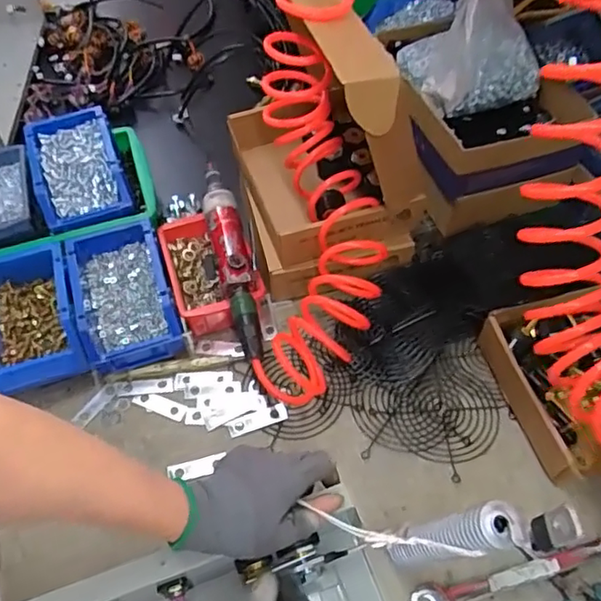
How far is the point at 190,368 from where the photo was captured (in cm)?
63.0

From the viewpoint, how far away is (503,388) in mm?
577

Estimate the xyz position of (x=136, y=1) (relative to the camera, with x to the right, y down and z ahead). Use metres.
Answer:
(-0.281, -0.511, 0.971)

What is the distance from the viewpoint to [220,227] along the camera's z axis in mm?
636

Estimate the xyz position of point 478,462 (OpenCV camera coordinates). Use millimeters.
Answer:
(178, 162, 566)

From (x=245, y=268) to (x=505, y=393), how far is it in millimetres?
298

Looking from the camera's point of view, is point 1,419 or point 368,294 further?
point 368,294

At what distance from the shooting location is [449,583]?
20.08 inches

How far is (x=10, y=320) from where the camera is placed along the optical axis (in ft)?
2.104

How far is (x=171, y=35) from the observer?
0.976m

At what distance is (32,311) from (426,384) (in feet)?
1.497

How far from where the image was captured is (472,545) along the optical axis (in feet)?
1.299

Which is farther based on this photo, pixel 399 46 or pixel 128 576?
pixel 399 46

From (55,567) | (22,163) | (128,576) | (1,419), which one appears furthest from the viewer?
(22,163)

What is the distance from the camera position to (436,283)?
658 millimetres

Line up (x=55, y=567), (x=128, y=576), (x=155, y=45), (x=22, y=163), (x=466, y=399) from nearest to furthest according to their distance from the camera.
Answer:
(x=128, y=576) → (x=55, y=567) → (x=466, y=399) → (x=22, y=163) → (x=155, y=45)

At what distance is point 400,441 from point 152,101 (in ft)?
2.151

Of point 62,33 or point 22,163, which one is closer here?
point 22,163

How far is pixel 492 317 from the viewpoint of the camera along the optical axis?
0.594m

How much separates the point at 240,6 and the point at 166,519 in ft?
3.002

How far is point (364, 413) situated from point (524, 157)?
337 millimetres

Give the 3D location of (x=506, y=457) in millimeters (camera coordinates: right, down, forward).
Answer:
(206, 157, 567)

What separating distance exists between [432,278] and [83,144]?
46.5 centimetres
